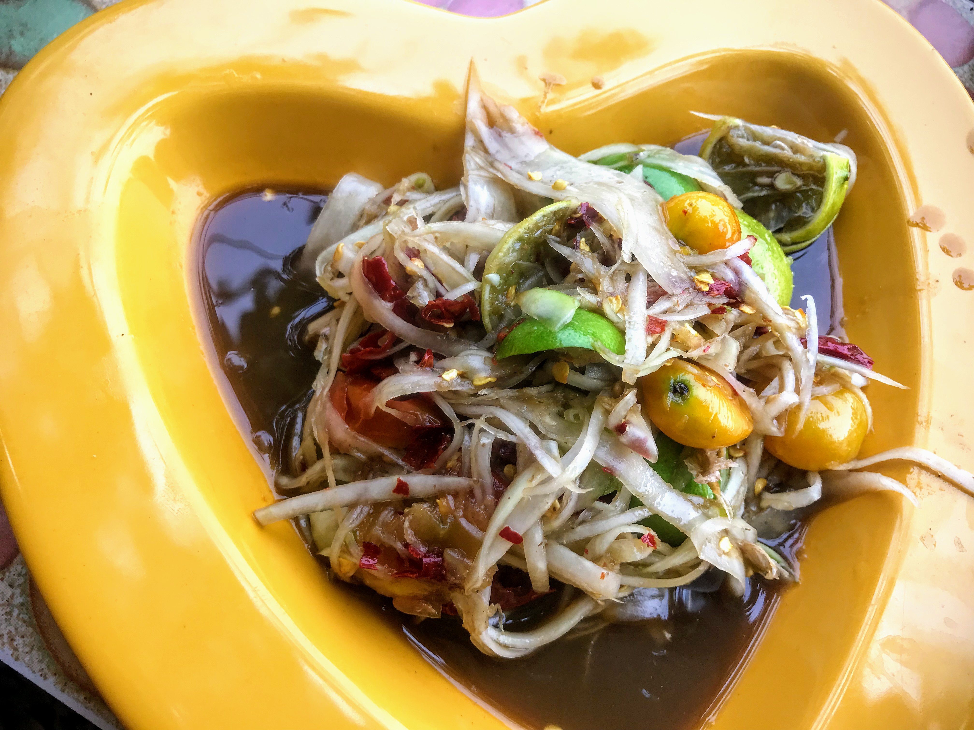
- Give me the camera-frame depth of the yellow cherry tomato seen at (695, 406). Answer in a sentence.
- The estimated depth of the yellow cherry tomato seen at (695, 406) from the camera is 14.0cm.
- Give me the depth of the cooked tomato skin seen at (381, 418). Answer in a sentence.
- The estimated depth of the cooked tomato skin seen at (381, 418) from the camera is 15.7cm.
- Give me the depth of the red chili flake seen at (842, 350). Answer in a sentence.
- The estimated depth of the red chili flake seen at (842, 350) from the camera is 16.8cm.
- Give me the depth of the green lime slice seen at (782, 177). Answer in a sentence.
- The estimated depth of the green lime slice seen at (782, 177) from the camera is 18.2cm.
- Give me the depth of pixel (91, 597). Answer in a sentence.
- The estimated depth of pixel (91, 597) from the camera is 13.5cm.
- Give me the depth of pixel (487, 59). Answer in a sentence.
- The estimated depth of pixel (487, 59) from the camera is 17.4cm.
